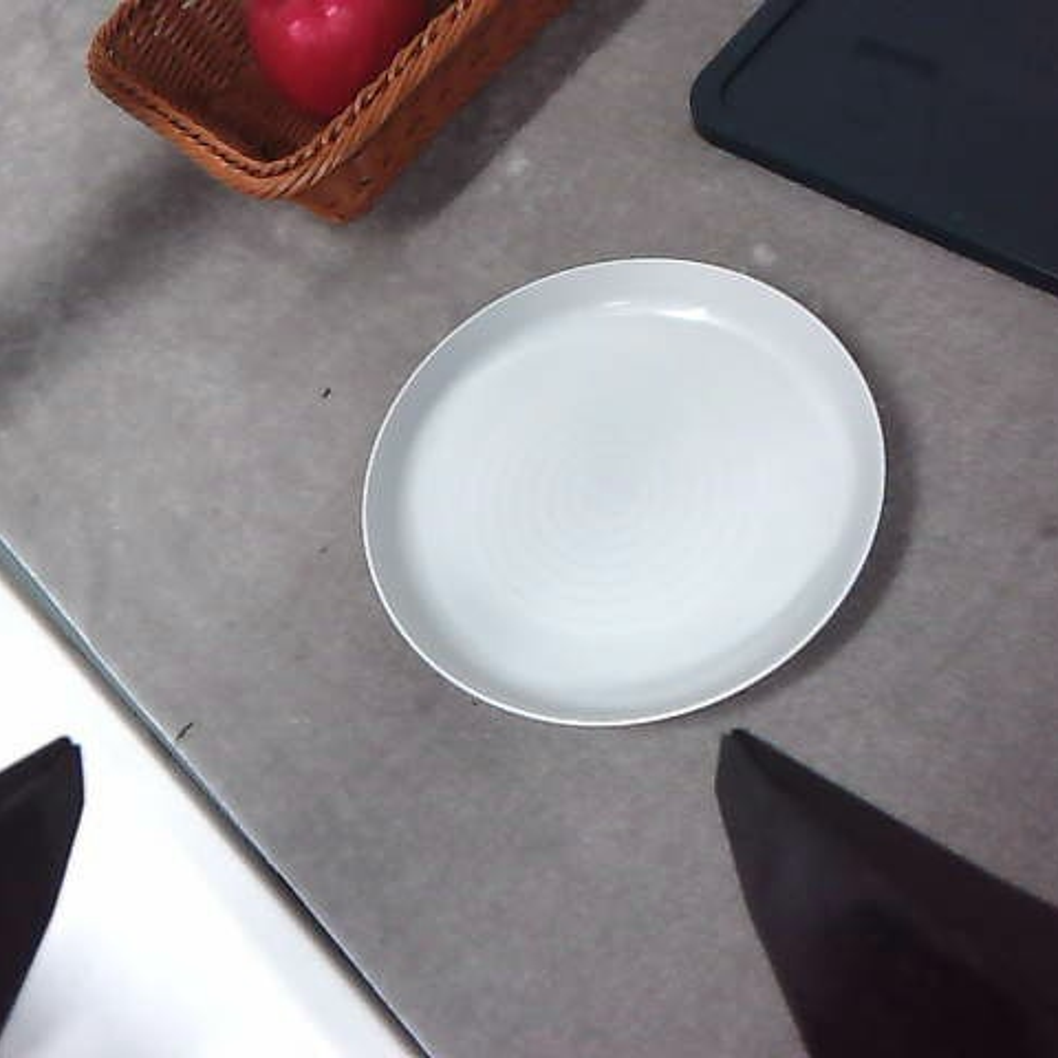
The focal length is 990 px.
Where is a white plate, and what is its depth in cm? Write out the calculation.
Location: (627, 488)
Edge pixels: (362, 492), (884, 492)
Apparent span = 884 - 362 = 522 px
Actual span ≈ 18.6 cm
Depth = focal length · actual span / apparent span = 990 · 18.6 / 522 = 35.3 cm
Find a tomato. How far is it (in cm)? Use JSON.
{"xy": [331, 40], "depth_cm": 44.9}
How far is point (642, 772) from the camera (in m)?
0.331
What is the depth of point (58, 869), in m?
0.115
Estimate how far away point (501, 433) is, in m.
0.398
